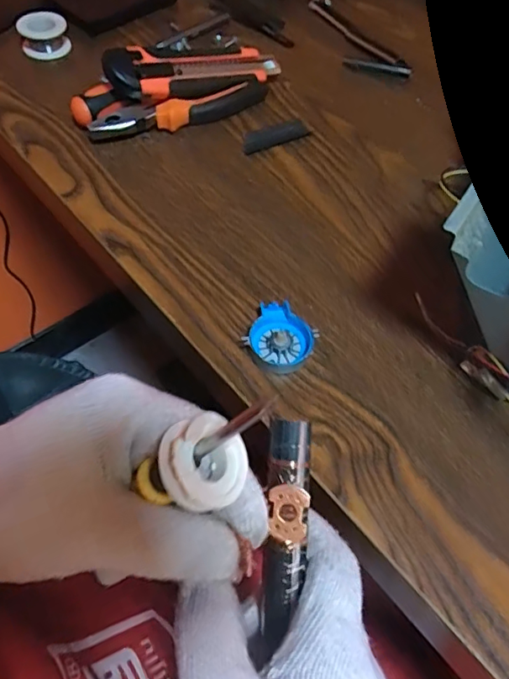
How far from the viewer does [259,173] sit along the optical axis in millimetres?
410

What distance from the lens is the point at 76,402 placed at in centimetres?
21.5

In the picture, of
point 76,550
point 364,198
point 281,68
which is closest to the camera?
point 76,550

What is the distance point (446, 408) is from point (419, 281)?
0.10 metres

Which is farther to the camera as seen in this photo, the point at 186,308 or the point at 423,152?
the point at 423,152

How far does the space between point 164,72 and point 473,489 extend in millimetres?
363

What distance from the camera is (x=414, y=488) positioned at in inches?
11.19

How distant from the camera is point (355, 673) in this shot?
19.4cm

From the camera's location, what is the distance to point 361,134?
44.5cm

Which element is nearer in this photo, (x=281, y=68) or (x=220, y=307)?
(x=220, y=307)

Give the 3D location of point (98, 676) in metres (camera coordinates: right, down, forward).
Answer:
(-0.074, 0.160, 0.244)

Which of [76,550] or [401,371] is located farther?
[401,371]

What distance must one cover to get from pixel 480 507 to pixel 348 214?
0.23m

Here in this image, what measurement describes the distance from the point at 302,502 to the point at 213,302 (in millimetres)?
162

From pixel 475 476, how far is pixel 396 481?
0.150ft

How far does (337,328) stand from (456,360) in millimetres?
78

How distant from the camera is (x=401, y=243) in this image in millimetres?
375

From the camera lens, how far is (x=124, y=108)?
411 millimetres

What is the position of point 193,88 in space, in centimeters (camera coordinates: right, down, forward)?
(-4.9, -20.2, 41.4)

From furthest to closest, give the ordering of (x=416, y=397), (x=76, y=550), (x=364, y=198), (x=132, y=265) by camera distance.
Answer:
1. (x=364, y=198)
2. (x=132, y=265)
3. (x=416, y=397)
4. (x=76, y=550)

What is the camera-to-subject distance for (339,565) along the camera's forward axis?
230 millimetres

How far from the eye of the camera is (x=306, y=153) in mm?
424

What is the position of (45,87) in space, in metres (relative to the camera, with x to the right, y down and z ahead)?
(-0.201, -0.242, 0.496)
